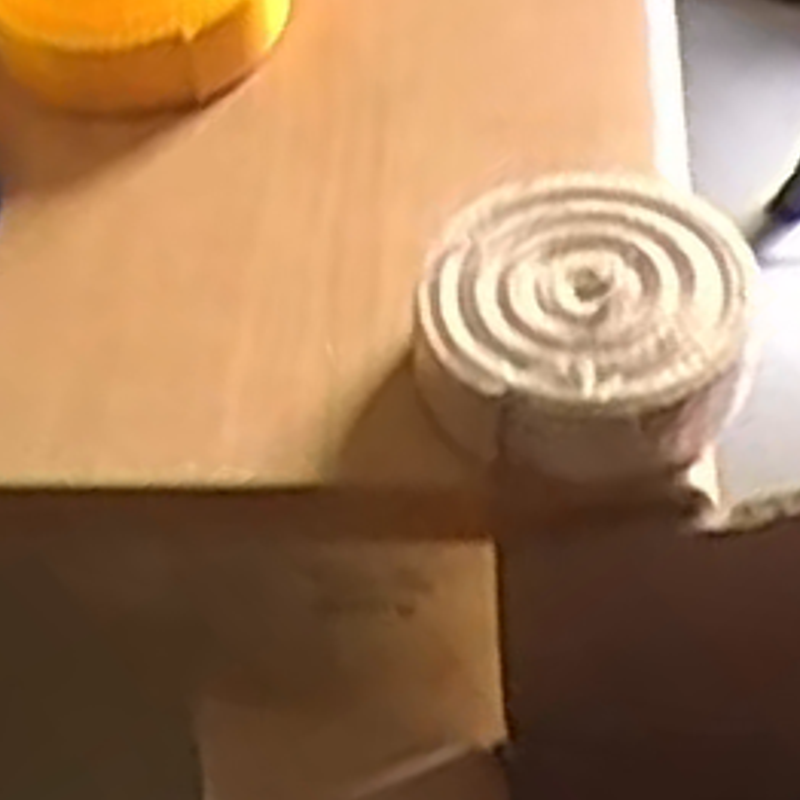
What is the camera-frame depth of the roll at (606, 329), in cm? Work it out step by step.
Edge pixels: (412, 332), (757, 332)
Physical span parallel to the image plane ≈ 8.3 cm
Span in the image = 757 − 412 = 345 px
Focal length ≈ 1880 px
Depth = focal length × physical span / span in the image = 1880 × 8.3 / 345 = 45.2 cm
